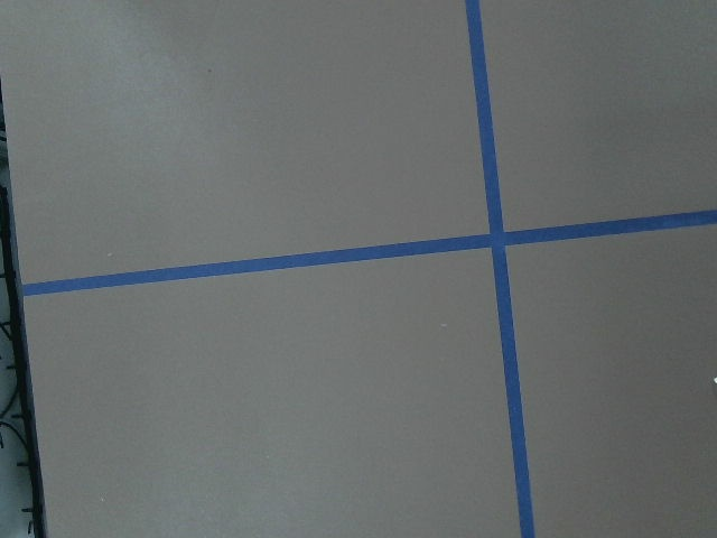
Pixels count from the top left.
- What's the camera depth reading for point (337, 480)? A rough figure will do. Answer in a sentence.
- Measured from the camera, point (337, 480) is 389 mm away.
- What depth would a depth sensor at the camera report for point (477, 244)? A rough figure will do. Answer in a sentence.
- From the viewpoint of this photo, point (477, 244) is 368 mm away.
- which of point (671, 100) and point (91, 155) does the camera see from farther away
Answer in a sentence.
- Between point (671, 100) and point (91, 155), the object deeper in the scene is point (91, 155).
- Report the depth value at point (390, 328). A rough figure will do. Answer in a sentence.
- From the lens, point (390, 328) is about 379 mm away.
